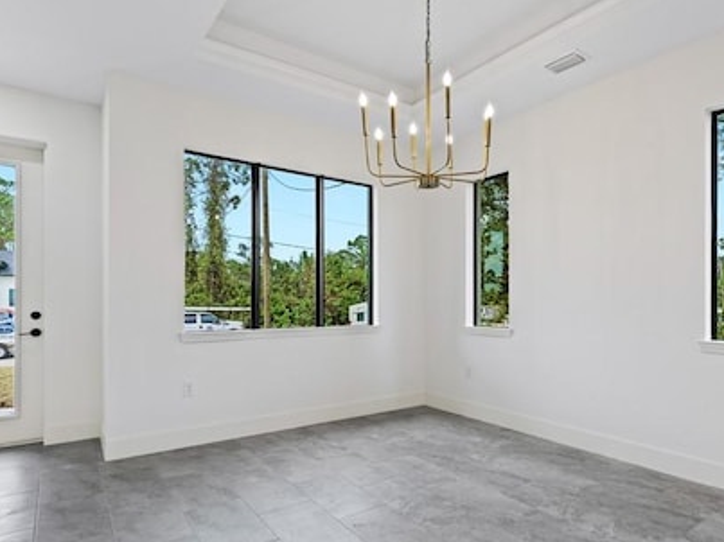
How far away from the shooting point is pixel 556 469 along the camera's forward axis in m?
3.24

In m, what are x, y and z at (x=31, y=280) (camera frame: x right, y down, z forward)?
(-2.64, 0.10, 4.45)

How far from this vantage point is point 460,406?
489cm

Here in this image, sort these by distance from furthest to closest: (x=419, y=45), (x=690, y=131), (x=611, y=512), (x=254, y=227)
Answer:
(x=254, y=227)
(x=419, y=45)
(x=690, y=131)
(x=611, y=512)

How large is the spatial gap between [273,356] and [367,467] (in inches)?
60.1

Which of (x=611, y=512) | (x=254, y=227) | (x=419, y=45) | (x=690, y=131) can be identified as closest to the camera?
(x=611, y=512)

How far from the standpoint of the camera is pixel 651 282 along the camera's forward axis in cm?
325

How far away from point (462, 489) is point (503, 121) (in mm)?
3215

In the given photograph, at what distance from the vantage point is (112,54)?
376 cm

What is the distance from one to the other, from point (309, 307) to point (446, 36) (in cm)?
267

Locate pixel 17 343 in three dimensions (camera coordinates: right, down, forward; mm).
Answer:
(-2732, 603, 4394)

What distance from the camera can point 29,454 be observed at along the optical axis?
4075mm

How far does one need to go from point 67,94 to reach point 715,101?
4.85 metres

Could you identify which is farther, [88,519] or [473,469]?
[473,469]

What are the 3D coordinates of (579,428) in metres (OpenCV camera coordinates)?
(1.73, 1.25, 3.69)

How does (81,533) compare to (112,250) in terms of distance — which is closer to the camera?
(81,533)

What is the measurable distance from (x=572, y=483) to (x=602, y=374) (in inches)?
37.3

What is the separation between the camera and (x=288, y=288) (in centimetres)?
482

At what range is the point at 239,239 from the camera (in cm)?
462

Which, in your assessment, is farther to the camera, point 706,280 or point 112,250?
point 112,250

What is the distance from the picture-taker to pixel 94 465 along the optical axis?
3.74 m

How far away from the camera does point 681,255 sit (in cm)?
309

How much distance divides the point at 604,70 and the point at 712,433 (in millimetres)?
2640
